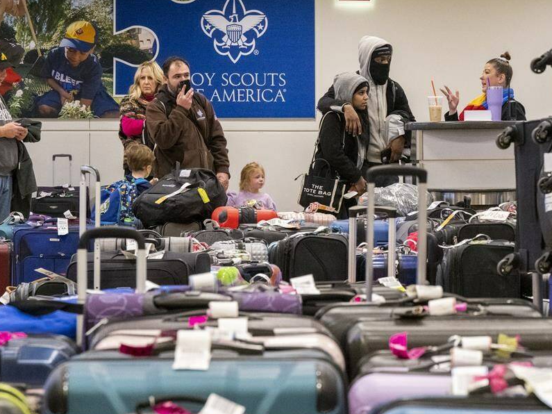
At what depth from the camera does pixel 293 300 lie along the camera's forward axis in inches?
111

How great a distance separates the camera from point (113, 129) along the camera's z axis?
1239cm

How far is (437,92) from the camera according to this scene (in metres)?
12.5

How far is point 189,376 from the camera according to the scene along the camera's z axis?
1.92 meters

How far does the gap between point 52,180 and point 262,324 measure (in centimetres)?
1046

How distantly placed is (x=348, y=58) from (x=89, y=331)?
10.2m

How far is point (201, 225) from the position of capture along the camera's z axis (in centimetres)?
671

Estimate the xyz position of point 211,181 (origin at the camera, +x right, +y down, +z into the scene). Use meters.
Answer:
(-0.41, -0.16, 6.74)

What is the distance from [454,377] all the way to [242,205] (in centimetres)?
590

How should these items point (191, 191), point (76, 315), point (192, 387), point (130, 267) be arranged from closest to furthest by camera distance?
point (192, 387), point (76, 315), point (130, 267), point (191, 191)

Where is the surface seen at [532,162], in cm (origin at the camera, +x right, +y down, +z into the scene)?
(99, -17, 405)

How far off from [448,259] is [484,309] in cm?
257

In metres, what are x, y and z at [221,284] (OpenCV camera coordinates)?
(-0.18, 0.26, 3.63)

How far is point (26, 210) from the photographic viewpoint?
27.4 feet

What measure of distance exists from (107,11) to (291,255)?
7780mm

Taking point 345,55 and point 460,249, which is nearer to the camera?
point 460,249

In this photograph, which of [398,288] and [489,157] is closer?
[398,288]

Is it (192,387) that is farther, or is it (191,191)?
(191,191)

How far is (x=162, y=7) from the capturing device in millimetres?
12496

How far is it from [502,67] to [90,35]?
17.6 feet

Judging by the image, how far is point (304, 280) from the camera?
119 inches

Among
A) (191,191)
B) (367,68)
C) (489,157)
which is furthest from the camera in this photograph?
(367,68)

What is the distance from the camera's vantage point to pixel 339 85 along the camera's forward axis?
29.4ft
